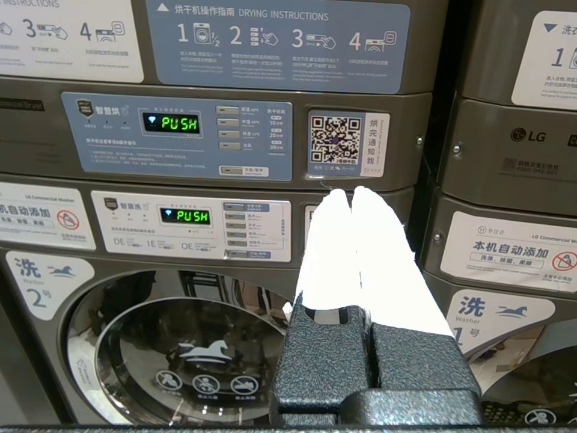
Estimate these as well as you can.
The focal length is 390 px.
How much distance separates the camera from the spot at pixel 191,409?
Seen from the camera, the spot at pixel 191,409 lies at a depth of 80 cm.
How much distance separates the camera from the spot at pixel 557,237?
Seen from the camera, the spot at pixel 557,237 lies at a depth of 49 cm.
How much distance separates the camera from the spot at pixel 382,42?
Seen from the camera, the spot at pixel 382,42 lies at a depth of 43 cm.
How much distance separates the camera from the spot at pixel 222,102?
Seen from the camera, the spot at pixel 222,102 lies at a depth of 47 cm.
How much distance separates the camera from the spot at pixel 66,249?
Seen from the camera, the spot at pixel 66,249 lies at a depth of 62 cm.
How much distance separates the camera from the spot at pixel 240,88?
Seen from the camera, the spot at pixel 240,88 lies at a depth of 46 cm.
